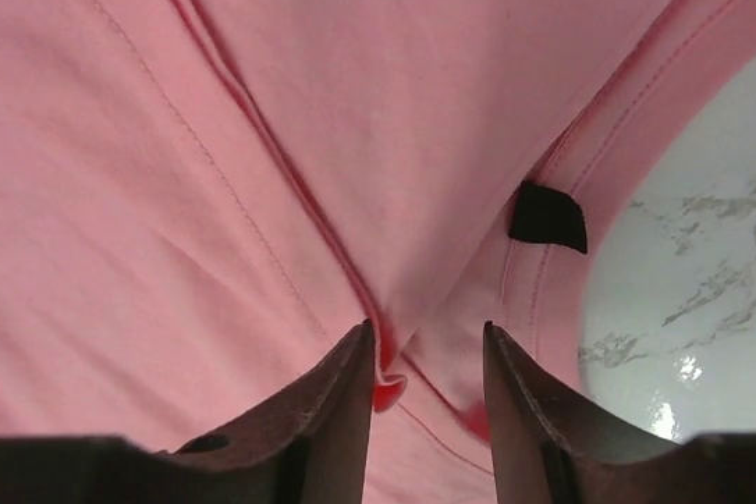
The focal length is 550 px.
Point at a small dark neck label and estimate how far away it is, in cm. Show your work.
Position in the image: (547, 217)
Endpoints: (513, 208), (585, 223)
Apparent size = sqrt((585 - 513)^2 + (223 - 208)^2) = 74 px
Actual size: about 1.9 cm
Distance from the camera = focal length * actual size / apparent size = 550 * 1.9 / 74 = 14.1 cm
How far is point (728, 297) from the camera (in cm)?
14.9
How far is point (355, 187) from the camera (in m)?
0.14
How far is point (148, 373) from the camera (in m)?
0.20
